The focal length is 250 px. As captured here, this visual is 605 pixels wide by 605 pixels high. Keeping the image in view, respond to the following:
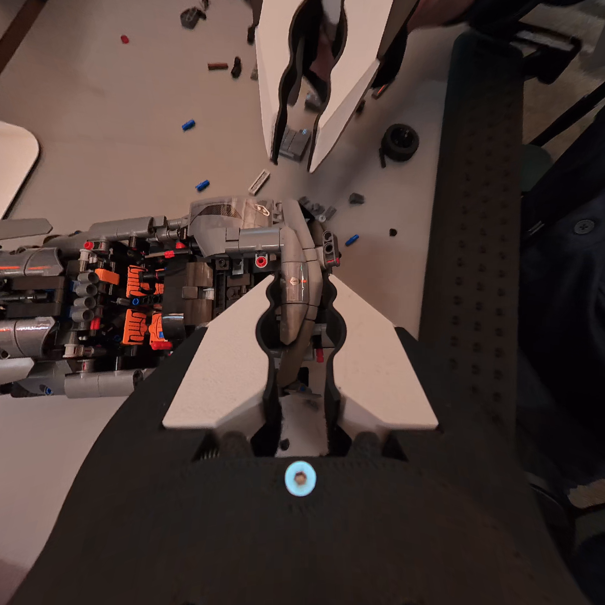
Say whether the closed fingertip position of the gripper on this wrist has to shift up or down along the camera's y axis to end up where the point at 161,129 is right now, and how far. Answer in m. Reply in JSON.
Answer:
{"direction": "up", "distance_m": 0.177}

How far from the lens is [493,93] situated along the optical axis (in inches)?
12.74

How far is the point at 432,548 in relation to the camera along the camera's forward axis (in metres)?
0.041

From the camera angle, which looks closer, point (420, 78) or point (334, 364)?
point (334, 364)

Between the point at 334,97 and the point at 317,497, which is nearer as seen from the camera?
the point at 317,497

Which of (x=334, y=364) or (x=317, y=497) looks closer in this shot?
(x=317, y=497)

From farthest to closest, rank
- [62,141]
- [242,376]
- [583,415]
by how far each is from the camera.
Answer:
[583,415], [62,141], [242,376]

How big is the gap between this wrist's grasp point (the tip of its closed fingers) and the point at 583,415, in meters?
0.429

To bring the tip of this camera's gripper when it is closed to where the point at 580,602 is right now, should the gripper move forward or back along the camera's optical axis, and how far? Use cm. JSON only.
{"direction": "back", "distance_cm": 11.3}

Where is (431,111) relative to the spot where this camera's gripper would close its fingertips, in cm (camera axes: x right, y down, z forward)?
(17.0, -23.6, 18.2)

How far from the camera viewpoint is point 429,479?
4.9 centimetres

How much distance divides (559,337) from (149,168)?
501 mm

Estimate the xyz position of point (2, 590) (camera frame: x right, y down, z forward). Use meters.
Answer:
(-0.223, 0.215, 0.189)

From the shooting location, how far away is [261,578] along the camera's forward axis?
38mm

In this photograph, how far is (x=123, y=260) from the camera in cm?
17.9

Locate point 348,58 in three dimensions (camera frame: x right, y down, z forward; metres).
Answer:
(0.025, -0.134, 0.139)

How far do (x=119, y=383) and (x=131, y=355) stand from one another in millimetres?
21

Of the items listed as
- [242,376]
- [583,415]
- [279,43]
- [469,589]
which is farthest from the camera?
[583,415]

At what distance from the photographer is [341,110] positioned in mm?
147

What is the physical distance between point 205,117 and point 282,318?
0.288 m

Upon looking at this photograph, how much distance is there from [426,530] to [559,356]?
15.50 inches

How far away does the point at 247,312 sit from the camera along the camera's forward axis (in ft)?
0.333

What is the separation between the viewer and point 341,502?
4.6 centimetres

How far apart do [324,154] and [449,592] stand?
0.183 m

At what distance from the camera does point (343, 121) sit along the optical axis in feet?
0.497

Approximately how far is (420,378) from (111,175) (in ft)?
1.111

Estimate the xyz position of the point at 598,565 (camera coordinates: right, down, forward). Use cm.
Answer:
(22.9, 20.3, 19.6)
